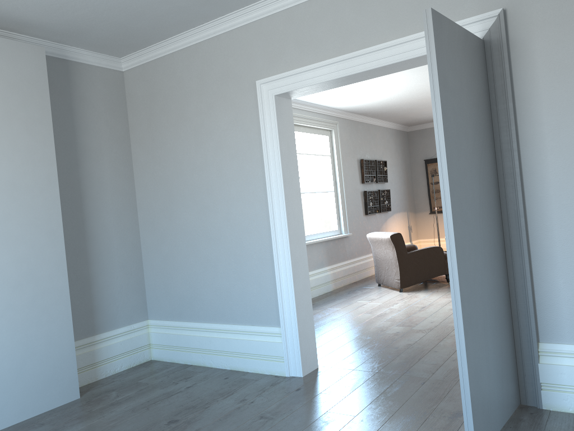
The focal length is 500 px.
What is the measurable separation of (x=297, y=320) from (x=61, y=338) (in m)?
1.71

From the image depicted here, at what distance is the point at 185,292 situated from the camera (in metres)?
4.29

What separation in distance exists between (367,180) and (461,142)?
6222 millimetres

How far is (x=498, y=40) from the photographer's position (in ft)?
9.04

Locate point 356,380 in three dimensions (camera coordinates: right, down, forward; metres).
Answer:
(0.48, 1.17, 3.45)

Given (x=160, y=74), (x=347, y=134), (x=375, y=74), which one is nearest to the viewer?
(x=375, y=74)

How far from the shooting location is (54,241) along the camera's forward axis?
3604 millimetres

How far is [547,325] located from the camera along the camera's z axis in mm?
2716

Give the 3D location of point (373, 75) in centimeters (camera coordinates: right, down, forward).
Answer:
(58, -92, 335)

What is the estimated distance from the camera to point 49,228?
358 centimetres

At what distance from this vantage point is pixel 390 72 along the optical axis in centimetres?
331

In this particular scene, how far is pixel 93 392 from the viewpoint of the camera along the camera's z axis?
376 centimetres

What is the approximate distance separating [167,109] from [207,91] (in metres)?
0.48

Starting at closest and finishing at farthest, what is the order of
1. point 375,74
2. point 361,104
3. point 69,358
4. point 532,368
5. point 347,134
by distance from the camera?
point 532,368 → point 375,74 → point 69,358 → point 361,104 → point 347,134

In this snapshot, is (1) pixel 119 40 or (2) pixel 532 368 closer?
(2) pixel 532 368

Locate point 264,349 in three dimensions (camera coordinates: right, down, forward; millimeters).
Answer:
(-173, 1046, 3782)

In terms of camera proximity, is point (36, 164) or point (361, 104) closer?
point (36, 164)

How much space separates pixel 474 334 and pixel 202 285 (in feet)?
7.94

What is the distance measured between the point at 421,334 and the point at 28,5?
3983 mm

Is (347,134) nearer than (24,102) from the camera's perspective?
No

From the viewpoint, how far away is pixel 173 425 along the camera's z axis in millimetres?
3004

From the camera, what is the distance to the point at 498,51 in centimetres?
276

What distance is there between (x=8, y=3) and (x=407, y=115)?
705 centimetres
